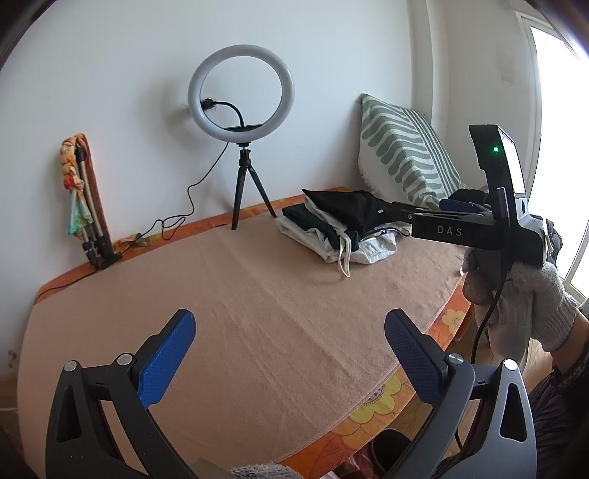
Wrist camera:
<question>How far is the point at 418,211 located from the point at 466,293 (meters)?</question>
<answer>Around 0.104 meters</answer>
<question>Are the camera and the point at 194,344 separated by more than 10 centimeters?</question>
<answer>Yep</answer>
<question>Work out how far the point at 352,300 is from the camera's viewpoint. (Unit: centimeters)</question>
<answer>Around 35.9 centimeters</answer>
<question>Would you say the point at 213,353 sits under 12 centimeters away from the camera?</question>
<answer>Nope</answer>
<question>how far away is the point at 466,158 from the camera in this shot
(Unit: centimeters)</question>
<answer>Around 112.1 centimeters</answer>
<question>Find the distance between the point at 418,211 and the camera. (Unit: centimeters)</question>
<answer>Around 17.1 centimeters</answer>
